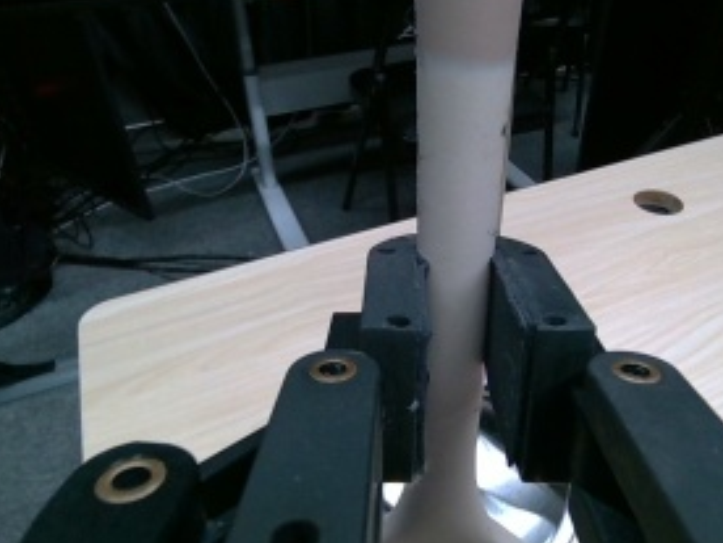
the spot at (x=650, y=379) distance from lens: 2.8 inches.
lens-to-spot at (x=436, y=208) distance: 3.7 inches.
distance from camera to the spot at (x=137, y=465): 2.5 inches.
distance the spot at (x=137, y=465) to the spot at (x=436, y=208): 2.2 inches.
